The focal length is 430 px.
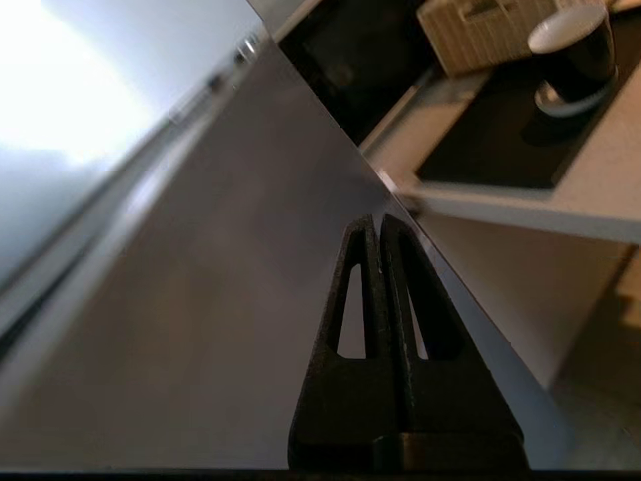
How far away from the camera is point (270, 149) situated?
1.768 ft

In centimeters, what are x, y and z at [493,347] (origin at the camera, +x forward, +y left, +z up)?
(80.7, -33.2, -20.6)

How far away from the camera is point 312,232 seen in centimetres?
57.9

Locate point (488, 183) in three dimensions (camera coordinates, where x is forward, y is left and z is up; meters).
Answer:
(0.609, -0.242, 0.082)

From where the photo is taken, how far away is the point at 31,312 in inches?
18.70

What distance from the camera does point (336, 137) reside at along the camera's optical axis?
586 millimetres

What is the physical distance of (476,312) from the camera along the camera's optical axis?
77.4 centimetres

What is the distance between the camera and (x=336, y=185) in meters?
0.60

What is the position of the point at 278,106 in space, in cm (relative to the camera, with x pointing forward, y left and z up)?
(53.7, 5.2, 16.6)

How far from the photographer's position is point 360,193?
62.3 cm

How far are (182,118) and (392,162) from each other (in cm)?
44.1

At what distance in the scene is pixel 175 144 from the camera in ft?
1.68

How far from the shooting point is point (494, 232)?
0.88 m
